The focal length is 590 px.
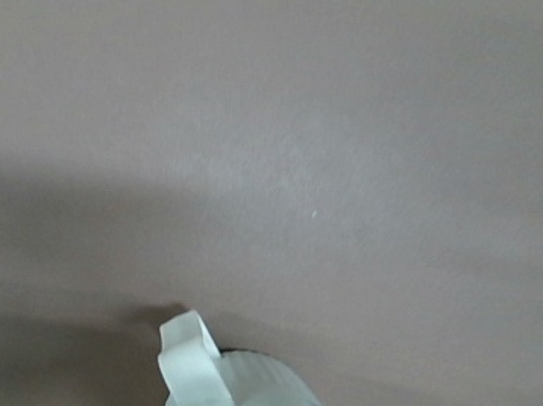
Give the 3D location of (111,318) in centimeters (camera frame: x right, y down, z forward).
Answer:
(-7.6, 5.5, 27.0)

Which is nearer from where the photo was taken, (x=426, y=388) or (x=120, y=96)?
(x=120, y=96)

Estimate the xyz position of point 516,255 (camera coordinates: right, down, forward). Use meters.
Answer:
(0.120, 0.026, 0.302)

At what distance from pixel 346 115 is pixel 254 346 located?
4.66 inches

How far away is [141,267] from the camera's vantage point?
271 millimetres

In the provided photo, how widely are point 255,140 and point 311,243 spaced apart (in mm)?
56

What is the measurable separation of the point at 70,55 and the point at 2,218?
8.1 centimetres

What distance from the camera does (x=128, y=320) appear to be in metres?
0.271

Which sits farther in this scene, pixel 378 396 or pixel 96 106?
pixel 378 396

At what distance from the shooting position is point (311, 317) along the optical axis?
0.286 metres

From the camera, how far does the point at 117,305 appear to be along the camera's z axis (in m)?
0.270

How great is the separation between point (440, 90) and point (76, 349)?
0.698 ft

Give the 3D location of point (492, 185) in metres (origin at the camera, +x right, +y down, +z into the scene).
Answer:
(0.106, -0.008, 0.299)

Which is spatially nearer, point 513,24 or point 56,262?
point 56,262

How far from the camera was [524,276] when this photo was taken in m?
0.304

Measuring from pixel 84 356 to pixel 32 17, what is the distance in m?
0.159

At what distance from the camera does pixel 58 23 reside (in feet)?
0.859

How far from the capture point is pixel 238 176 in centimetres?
27.8

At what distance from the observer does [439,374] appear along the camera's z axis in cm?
29.8

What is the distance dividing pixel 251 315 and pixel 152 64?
0.127 m

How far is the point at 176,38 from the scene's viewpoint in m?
0.271
